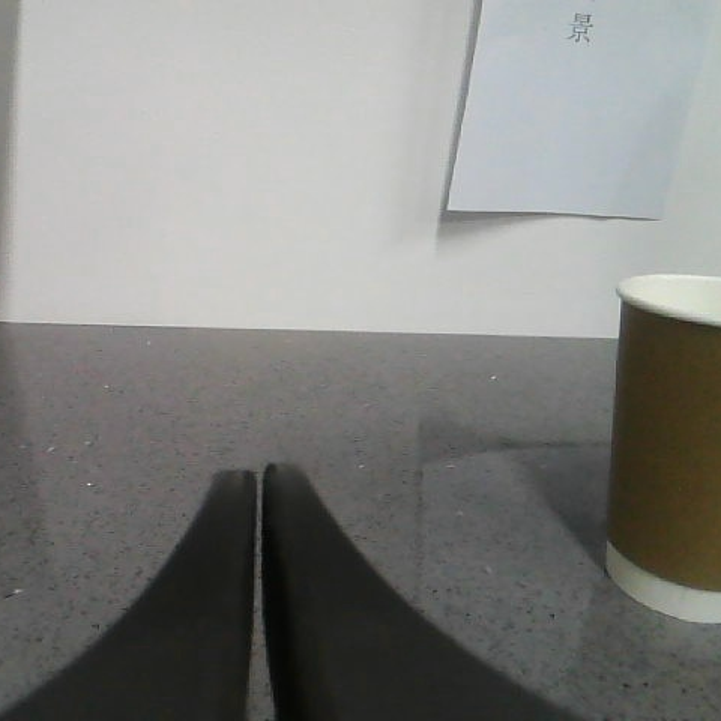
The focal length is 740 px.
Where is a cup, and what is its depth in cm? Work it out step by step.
Pixel: (684, 445)
Edges: (677, 275), (677, 618)
Span in the image = 618 - 275 = 343 px
Physical span ≈ 15.0 cm
Depth = focal length * physical span / span in the image = 740 * 15.0 / 343 = 32.4 cm
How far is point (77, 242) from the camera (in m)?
0.68
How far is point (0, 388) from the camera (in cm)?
53.3
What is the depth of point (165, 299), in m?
0.70
